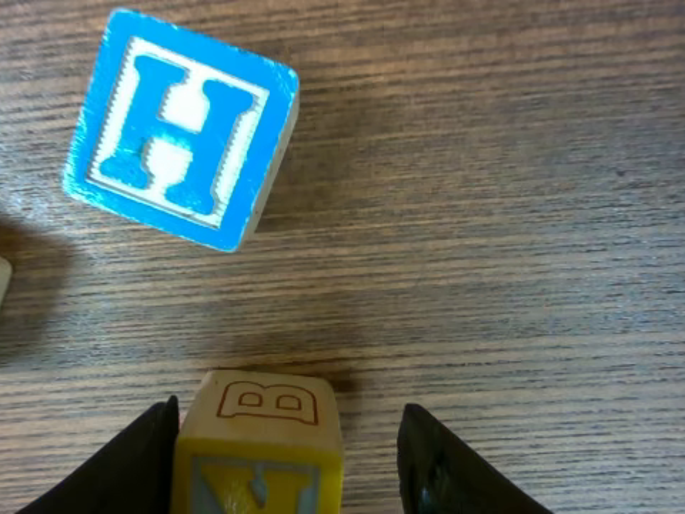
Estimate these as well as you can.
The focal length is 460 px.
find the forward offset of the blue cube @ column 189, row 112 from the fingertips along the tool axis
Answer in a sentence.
The forward offset of the blue cube @ column 189, row 112 from the gripper's fingertips along the tool axis is 0.006 meters.
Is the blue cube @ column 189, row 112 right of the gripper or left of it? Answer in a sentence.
Relative to the end effector, the blue cube @ column 189, row 112 falls on the left.
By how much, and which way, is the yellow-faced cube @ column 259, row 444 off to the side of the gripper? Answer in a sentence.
The horizontal offset in the image from the tool tip to the yellow-faced cube @ column 259, row 444 is 0.005 meters left.
